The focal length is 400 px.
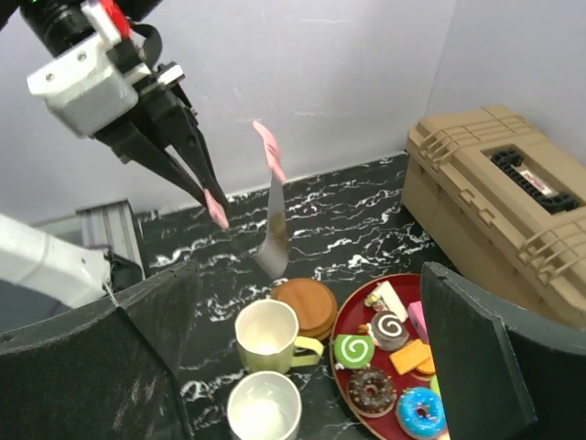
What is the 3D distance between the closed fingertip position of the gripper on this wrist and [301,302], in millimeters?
497

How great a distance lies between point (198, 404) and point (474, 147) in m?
0.587

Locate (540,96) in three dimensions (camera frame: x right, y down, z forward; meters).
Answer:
(0.468, -0.233, 0.710)

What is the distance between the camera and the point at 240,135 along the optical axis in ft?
2.740

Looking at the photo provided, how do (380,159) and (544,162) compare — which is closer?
(544,162)

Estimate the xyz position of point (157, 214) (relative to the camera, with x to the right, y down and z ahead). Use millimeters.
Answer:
(-271, -10, 825)

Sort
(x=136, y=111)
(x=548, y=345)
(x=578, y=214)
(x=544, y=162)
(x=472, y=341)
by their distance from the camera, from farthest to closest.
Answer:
1. (x=544, y=162)
2. (x=578, y=214)
3. (x=136, y=111)
4. (x=472, y=341)
5. (x=548, y=345)

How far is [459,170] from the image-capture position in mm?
643

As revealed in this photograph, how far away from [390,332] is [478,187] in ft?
0.880

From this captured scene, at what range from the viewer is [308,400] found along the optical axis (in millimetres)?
568

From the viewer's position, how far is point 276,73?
771 mm

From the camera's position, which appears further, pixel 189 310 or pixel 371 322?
pixel 371 322

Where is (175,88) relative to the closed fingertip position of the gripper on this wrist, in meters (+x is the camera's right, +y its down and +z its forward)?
(-0.094, -0.119, 0.162)

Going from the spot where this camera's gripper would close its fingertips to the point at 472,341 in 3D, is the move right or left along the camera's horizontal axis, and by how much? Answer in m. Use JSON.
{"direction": "right", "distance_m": 0.039}

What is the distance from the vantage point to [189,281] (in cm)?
14.5

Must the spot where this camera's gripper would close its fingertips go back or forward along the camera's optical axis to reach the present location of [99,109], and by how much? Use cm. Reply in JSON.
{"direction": "forward", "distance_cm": 8.9}

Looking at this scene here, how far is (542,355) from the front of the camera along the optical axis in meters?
0.064

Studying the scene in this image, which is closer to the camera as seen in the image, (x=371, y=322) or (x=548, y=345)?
(x=548, y=345)

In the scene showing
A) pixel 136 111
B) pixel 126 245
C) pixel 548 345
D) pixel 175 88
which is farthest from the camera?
pixel 126 245

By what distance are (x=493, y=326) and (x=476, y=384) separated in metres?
0.020

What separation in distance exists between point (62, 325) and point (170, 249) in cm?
69.5

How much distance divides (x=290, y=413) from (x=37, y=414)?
456 mm

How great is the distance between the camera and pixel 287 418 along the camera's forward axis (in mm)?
473

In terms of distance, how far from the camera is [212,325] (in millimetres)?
650

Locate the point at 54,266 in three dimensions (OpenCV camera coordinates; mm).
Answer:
(-274, 54, 480)

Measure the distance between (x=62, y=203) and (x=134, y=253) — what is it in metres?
0.177

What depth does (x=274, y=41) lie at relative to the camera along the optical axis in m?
0.726
